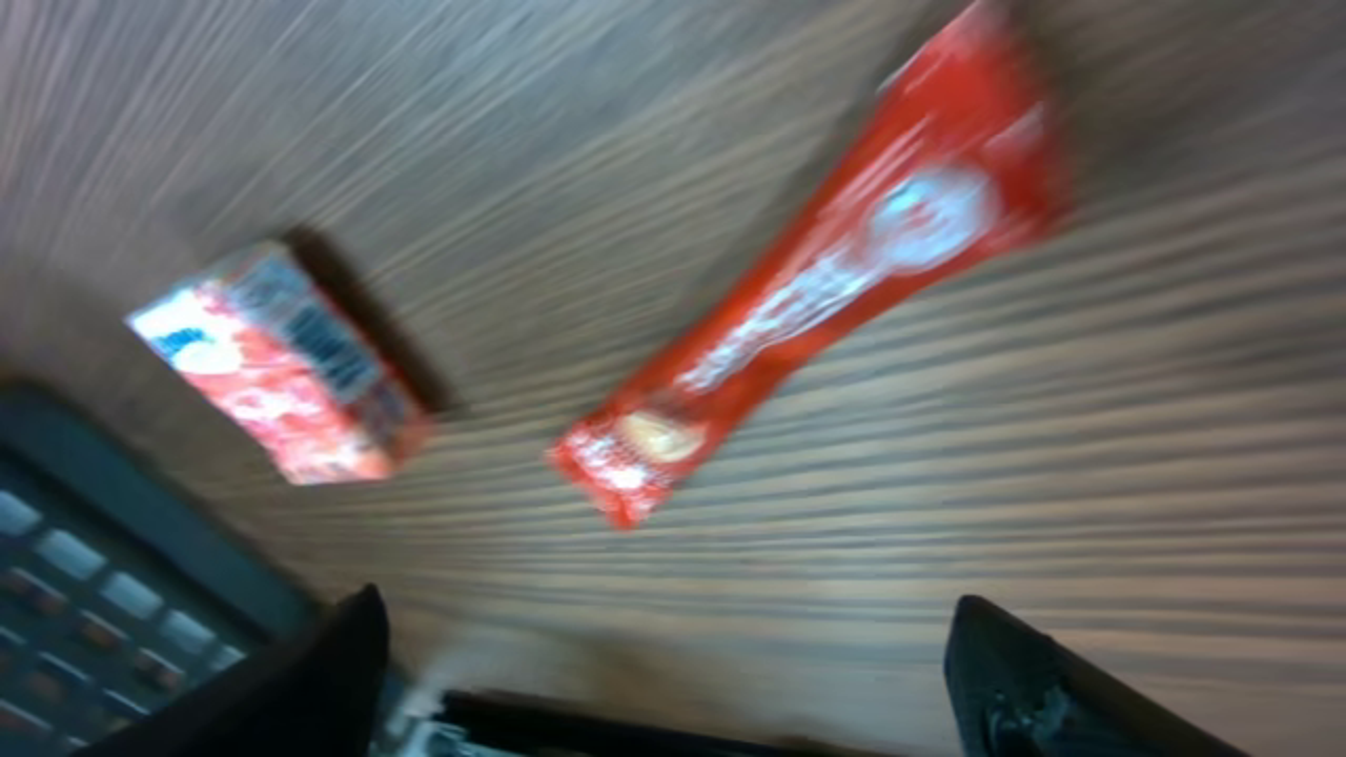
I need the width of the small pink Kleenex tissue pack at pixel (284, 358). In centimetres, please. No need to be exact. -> 7 cm
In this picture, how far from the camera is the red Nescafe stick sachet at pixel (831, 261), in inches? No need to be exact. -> 4 in
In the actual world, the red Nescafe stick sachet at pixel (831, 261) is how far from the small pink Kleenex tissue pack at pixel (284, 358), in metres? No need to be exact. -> 0.15 m
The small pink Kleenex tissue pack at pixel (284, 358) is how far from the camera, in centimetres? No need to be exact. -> 18 cm
